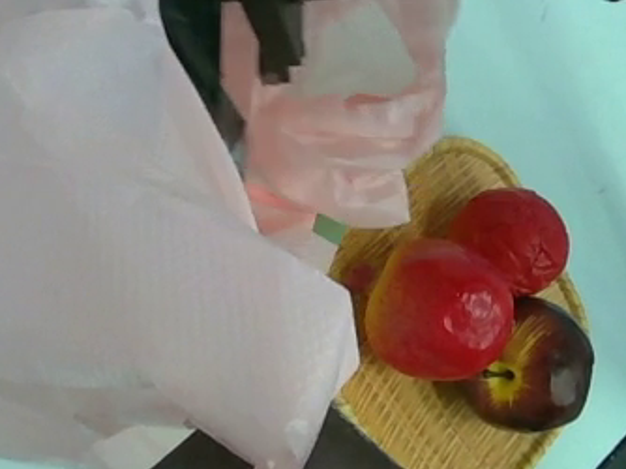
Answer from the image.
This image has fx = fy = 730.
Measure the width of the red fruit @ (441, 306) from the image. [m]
about 0.069 m
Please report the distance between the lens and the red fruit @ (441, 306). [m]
about 0.350 m
